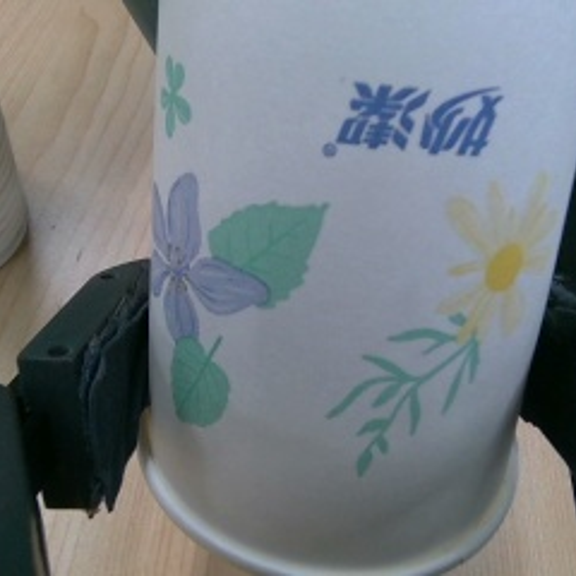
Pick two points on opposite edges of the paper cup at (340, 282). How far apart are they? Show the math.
Physical size ≈ 5.4 cm
Edge pixels: (154, 274), (545, 291)
Size in the image = √((545 − 154)² + (291 − 274)²) = 391 px
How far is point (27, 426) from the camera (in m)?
0.069
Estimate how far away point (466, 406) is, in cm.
7.1
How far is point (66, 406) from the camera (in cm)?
6.9
